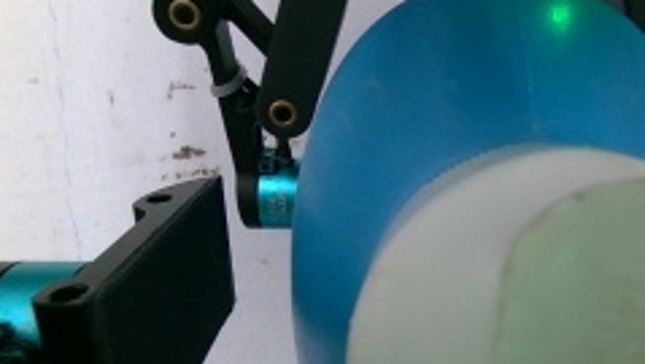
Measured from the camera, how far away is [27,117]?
0.324 metres

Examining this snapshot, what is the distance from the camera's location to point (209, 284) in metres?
0.104

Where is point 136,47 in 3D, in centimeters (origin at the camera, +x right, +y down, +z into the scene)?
(-9.2, -6.8, 31.6)

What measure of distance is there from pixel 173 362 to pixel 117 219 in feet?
0.800

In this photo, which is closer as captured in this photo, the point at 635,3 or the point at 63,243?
the point at 635,3

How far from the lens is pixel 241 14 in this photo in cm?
12.5

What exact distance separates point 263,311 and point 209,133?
0.096 metres

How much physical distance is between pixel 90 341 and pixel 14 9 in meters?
0.300

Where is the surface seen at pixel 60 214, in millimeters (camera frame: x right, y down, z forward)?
(-132, 17, 323)

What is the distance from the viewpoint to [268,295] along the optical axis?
1.023ft

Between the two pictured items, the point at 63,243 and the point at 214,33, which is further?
the point at 63,243

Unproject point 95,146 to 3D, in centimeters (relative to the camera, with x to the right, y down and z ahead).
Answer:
(-11.3, -1.8, 32.0)

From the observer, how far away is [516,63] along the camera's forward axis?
77 mm

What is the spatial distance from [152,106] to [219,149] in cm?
4.0

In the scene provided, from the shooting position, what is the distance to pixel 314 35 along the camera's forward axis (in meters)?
0.114

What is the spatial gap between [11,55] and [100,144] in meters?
0.062

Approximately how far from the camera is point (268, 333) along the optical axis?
1.026 feet

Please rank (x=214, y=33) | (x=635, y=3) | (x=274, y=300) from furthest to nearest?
1. (x=274, y=300)
2. (x=214, y=33)
3. (x=635, y=3)

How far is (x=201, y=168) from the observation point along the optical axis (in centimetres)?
31.4

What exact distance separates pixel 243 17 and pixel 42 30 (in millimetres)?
235

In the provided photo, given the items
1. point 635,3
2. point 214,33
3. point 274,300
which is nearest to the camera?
point 635,3

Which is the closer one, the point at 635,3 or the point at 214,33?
the point at 635,3

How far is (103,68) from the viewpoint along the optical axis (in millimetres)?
318
